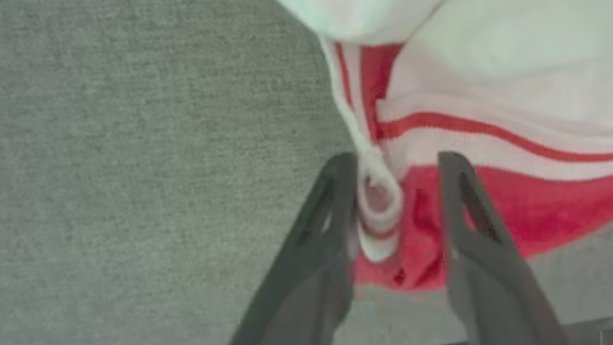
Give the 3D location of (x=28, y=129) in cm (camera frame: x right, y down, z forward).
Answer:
(-6.6, -1.1, 13.7)

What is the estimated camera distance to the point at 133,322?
17.5 cm

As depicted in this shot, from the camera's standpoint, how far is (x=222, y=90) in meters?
0.131

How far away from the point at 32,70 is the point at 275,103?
5.6 centimetres

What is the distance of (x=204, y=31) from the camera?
4.84 inches

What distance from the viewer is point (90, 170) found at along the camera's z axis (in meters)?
0.144

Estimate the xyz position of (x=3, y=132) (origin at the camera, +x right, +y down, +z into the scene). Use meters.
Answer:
(-0.072, -0.010, 0.138)

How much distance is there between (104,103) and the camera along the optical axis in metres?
0.133

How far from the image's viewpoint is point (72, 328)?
0.175m

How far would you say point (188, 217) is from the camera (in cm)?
15.3

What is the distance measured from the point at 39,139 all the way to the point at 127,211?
1.12 inches

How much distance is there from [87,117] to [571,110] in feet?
0.381

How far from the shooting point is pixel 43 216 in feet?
0.499

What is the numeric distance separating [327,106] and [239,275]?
0.203 feet

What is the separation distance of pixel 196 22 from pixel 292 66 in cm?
2.4

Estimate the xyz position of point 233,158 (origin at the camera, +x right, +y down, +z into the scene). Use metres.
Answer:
(-0.019, -0.004, 0.142)

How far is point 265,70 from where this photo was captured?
0.421ft
